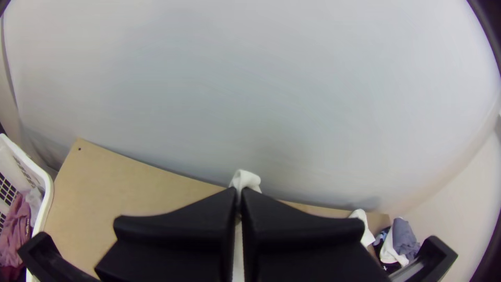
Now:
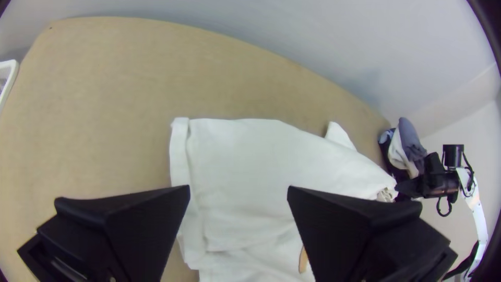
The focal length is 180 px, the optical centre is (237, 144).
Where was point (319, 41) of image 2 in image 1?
[324, 181]
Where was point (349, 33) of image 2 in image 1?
[351, 170]
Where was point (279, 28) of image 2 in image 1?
[290, 179]
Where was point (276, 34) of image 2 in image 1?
[288, 183]
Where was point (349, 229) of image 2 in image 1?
on the gripper
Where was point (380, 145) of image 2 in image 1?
[374, 247]
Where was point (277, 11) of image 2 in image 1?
[291, 169]
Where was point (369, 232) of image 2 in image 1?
on the gripper
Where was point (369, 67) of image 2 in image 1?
[368, 184]
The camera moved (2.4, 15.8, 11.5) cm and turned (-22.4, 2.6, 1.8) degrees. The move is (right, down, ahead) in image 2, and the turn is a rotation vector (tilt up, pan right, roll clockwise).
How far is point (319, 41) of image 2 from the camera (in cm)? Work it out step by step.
Match in image 1: (324, 181)
Lens distortion: too large to triangulate
Depth ~ 34.3 cm
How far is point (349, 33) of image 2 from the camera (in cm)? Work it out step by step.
Match in image 1: (351, 170)
Lens distortion: too large to triangulate
Depth ~ 30.4 cm
